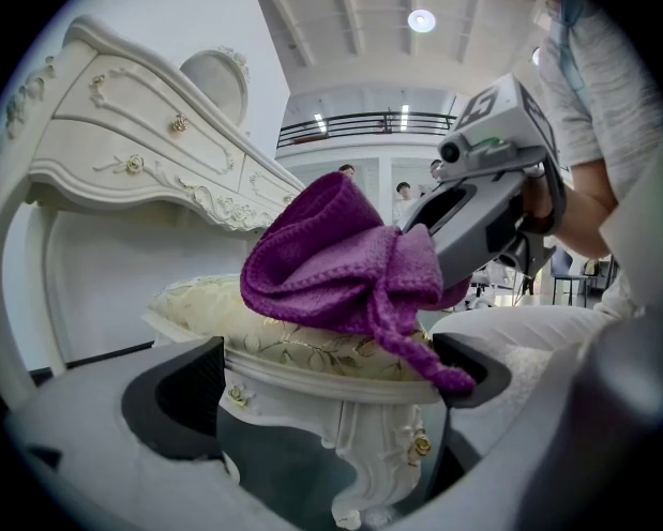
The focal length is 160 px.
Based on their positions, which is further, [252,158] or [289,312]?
[252,158]

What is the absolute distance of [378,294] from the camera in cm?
6.1

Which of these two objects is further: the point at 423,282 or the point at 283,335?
the point at 283,335

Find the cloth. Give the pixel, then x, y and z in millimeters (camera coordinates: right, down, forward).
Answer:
(335, 263), at (2, -1, 68)

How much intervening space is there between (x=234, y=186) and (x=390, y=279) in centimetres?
43.8

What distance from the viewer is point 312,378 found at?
0.254ft

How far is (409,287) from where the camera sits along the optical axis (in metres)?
0.060

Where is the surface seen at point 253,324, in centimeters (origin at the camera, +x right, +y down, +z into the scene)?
(-4.9, 3.7, 9.3)

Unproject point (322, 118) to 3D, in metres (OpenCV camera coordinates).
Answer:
(-0.212, -3.406, 2.945)

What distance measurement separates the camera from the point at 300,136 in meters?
3.073

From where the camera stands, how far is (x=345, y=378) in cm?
7.6

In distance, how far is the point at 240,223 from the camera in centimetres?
37.8

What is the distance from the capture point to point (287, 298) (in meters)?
0.071

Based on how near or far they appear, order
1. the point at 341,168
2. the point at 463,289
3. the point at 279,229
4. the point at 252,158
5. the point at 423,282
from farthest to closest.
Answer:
the point at 341,168
the point at 252,158
the point at 463,289
the point at 279,229
the point at 423,282

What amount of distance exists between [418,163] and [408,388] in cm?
347.1

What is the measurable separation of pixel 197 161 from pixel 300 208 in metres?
0.341

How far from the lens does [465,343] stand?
0.205 feet
